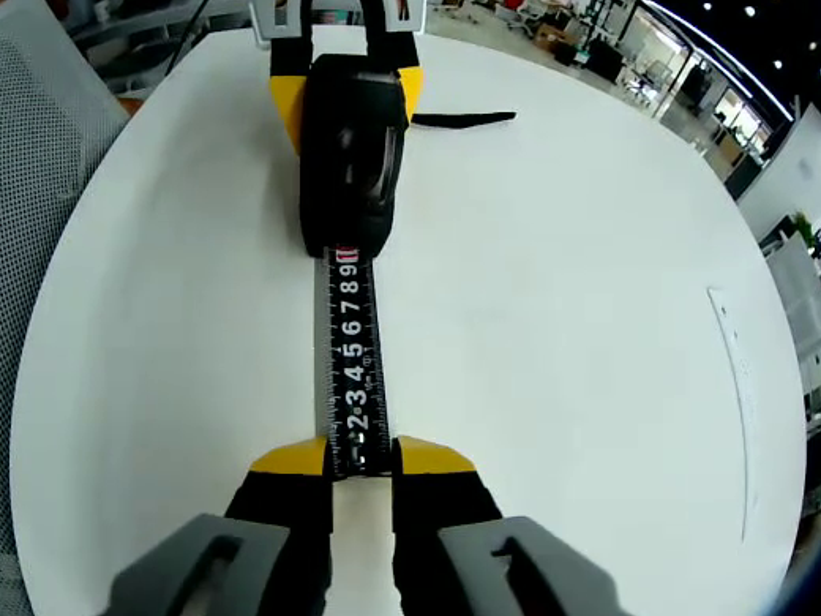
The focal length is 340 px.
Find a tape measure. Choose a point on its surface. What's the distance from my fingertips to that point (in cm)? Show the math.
Where the fingertips would meet: pixel (374, 435), depth ≈ 12.5 cm
Tape measure: pixel (357, 406), depth ≈ 12.0 cm
Ahead = object depth − fingertip depth = 12.0 − 12.5 = -0.5 cm
Right of the fingertips ≈ -0.7 cm
Down from the fingertips ≈ -1.5 cm
Distance = √(ahead² + right² + down²) = √((-0.5)² + (-0.7)² + (-1.5)²) = 1.7 cm
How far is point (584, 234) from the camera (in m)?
0.21
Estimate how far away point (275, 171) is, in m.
0.20
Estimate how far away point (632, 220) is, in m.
0.24
